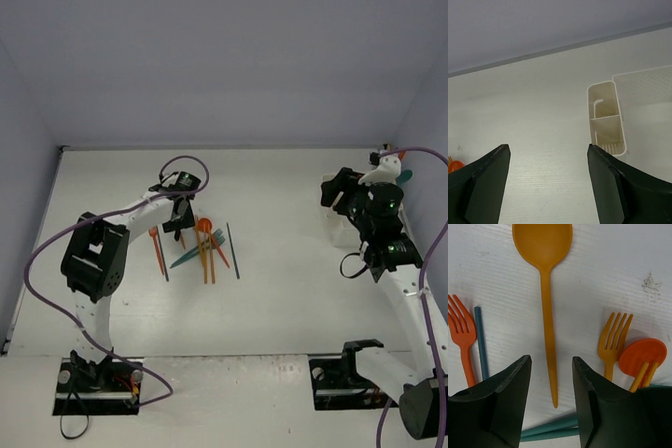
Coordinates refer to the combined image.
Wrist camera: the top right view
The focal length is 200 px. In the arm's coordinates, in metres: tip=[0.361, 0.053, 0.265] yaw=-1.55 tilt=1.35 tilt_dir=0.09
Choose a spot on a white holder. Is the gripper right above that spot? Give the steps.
White holder: at (606, 119)
Spot straight below the gripper: (590, 195)
Offset right in the image ~ 0.047 m
Offset up in the image ~ 0.087 m
Image right, in the arm's axes = (cos(yaw), sin(yaw)) = (cos(-1.55), sin(-1.55)) = (0.021, -1.000)
Image up, in the arm's axes = (-sin(yaw), cos(yaw)) = (1.000, 0.021)
Move = offset right * image right + offset up * image up = 0.047 * (0.021, -1.000) + 0.087 * (1.000, 0.021) = (0.088, -0.045) m
New position = tip + move = (0.361, 0.053) + (0.088, -0.045) = (0.449, 0.008) m
Length of the move = sqrt(0.088**2 + (-0.045)**2) = 0.099 m
Lined up (within 0.02 m)? 0.099 >= 0.02, so no
